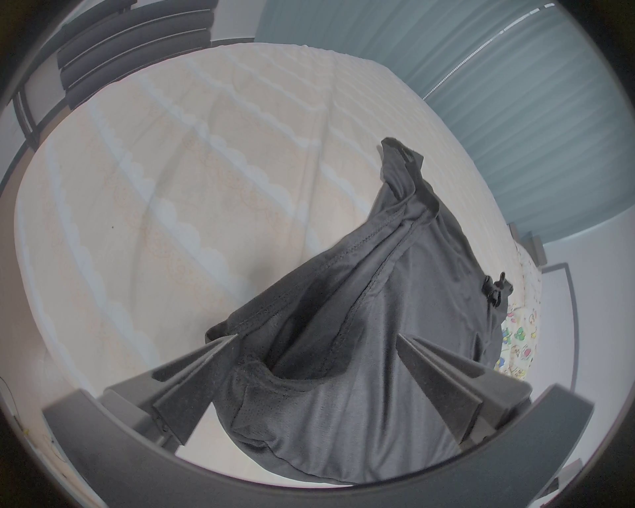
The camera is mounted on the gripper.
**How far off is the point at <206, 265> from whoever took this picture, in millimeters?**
The estimated depth of the point at <206, 265> from the camera is 103 mm.

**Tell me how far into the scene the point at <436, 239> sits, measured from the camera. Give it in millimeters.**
Seen from the camera, the point at <436, 239> lies at a depth of 214 mm.

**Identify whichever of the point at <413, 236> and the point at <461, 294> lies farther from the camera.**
Checking the point at <413, 236> against the point at <461, 294>, the farther from the camera turns out to be the point at <461, 294>.

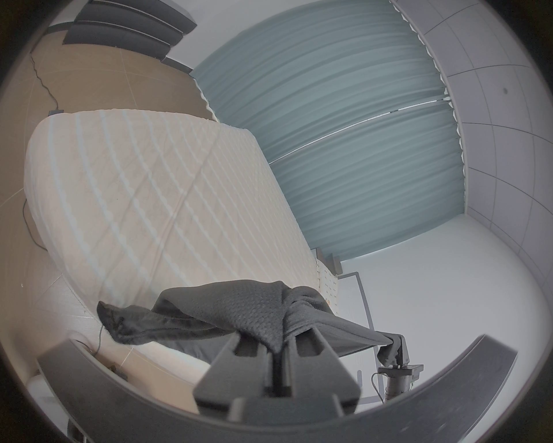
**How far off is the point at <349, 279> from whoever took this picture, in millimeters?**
The estimated depth of the point at <349, 279> from the camera is 1729 mm.

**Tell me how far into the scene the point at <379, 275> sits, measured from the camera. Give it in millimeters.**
Seen from the camera, the point at <379, 275> lies at a depth of 1551 mm.

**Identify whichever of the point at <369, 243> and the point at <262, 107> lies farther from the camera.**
Checking the point at <369, 243> against the point at <262, 107>, the farther from the camera turns out to be the point at <369, 243>.

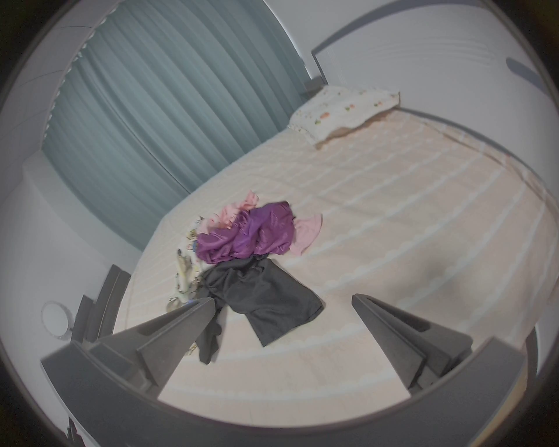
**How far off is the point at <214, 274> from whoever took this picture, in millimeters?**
The estimated depth of the point at <214, 274> from the camera is 304 mm.

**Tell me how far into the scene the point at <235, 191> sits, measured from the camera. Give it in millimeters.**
Seen from the camera, the point at <235, 191> lies at a depth of 693 mm.

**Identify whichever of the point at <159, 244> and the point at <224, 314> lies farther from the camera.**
Checking the point at <159, 244> against the point at <224, 314>, the farther from the camera turns out to be the point at <159, 244>.

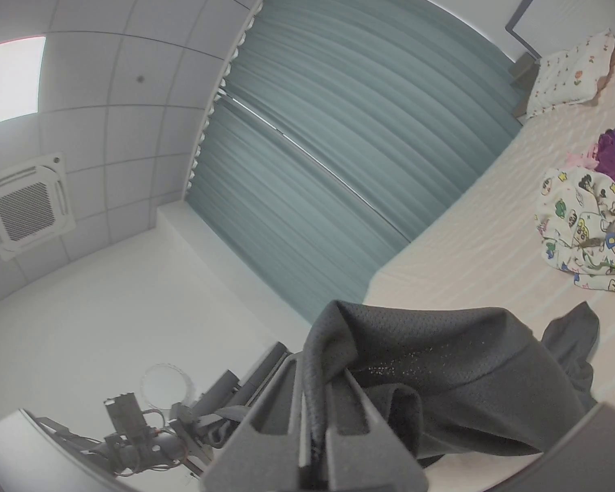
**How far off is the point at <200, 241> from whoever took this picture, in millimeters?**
The estimated depth of the point at <200, 241> from the camera is 2554 mm.

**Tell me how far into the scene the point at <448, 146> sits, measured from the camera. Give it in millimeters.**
Seen from the camera, the point at <448, 146> lies at a depth of 1301 mm.

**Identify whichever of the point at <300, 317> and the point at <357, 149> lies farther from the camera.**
Checking the point at <300, 317> against the point at <357, 149>, the farther from the camera turns out to be the point at <300, 317>.

